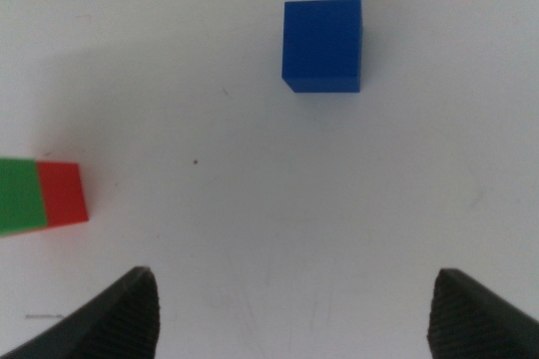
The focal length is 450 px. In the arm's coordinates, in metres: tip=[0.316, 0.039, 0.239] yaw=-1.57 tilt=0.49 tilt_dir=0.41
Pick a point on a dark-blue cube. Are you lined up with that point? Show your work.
Dark-blue cube: pixel (322, 23)
Spot straight below the gripper: (341, 253)
Gap right in the picture ~ -0.006 m
Gap up in the picture ~ 0.148 m
Picture right, in the arm's axes = (cos(yaw), sin(yaw)) = (cos(-1.57), sin(-1.57)) = (0.001, -1.000)
Picture up, in the arm's axes = (-sin(yaw), cos(yaw)) = (1.000, 0.001)
Move = gap right * picture right + gap up * picture up = -0.006 * (0.001, -1.000) + 0.148 * (1.000, 0.001) = (0.148, 0.006) m
New position = tip + move = (0.316, 0.039) + (0.148, 0.006) = (0.464, 0.045) m
Distance to move = sqrt(0.148**2 + 0.006**2) = 0.148 m
Lined up (within 0.02 m)? 0.148 >= 0.02, so no
